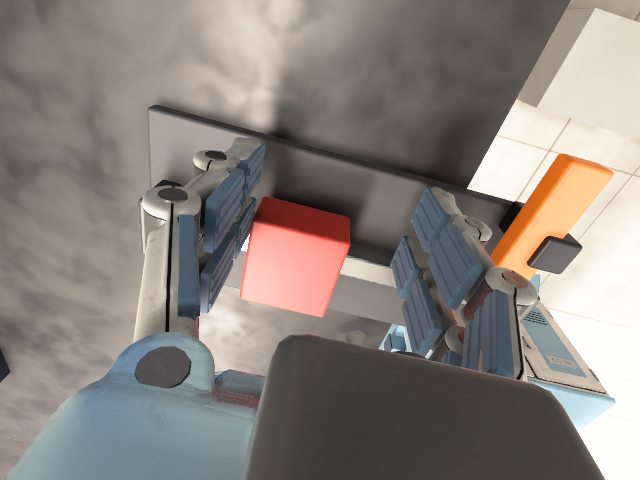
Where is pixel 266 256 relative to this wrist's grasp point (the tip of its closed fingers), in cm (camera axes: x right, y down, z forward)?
(-3.3, 1.5, 2.1)

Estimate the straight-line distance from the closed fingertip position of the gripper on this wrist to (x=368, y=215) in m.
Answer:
0.051

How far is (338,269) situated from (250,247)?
46mm

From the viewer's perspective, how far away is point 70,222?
0.728ft

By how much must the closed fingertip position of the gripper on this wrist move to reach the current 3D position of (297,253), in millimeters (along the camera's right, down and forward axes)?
(-17, 13, 18)

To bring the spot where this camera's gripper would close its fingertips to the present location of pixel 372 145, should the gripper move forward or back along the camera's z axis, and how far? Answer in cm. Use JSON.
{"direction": "forward", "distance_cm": 3.2}

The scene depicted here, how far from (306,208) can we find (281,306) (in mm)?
58

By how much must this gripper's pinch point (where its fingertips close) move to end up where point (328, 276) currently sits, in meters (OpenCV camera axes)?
(-0.001, 0.026, 0.025)

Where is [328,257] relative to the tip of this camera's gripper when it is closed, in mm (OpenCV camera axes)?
(-2, 15, 19)

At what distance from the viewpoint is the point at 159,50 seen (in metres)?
0.162

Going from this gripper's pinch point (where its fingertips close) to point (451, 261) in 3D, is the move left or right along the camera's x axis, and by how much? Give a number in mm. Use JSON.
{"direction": "right", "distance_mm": 40}

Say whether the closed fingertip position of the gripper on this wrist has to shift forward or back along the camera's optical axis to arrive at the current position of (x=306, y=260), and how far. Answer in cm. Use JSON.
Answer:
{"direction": "forward", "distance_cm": 2.0}

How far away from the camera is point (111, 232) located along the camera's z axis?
22.5cm

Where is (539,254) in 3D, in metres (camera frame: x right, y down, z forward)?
(0.103, 0.007, 0.155)

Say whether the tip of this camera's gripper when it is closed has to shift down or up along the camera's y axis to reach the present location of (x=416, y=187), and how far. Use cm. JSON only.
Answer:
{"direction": "up", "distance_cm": 2.3}

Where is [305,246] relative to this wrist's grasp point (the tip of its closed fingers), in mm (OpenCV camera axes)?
(-13, 10, 16)

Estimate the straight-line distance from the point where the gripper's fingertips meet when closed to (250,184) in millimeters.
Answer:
41

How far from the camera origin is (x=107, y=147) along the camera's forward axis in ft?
0.628

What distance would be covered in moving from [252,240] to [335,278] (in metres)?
0.048

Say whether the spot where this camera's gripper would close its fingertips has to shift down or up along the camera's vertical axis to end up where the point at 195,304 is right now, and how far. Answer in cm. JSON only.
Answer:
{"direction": "down", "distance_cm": 1.9}
